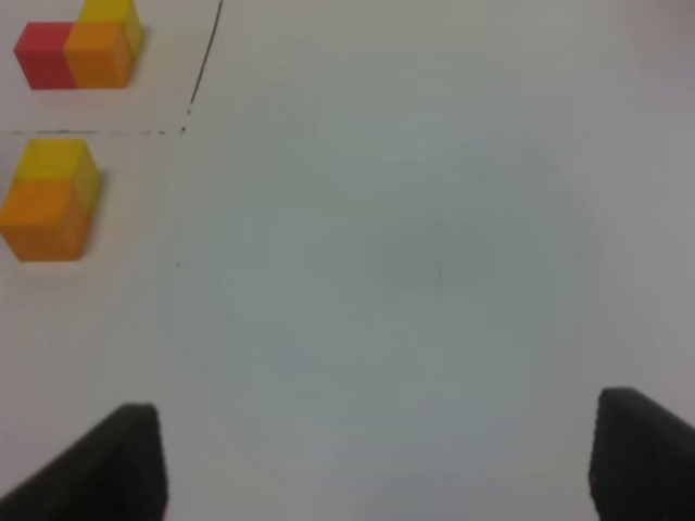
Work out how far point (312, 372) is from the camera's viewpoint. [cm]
39.7
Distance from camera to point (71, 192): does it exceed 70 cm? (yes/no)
No.
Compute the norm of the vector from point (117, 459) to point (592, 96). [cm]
54.3
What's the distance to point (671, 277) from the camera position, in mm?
431
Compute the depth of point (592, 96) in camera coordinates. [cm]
55.4
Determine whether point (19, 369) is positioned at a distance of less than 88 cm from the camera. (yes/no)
Yes.
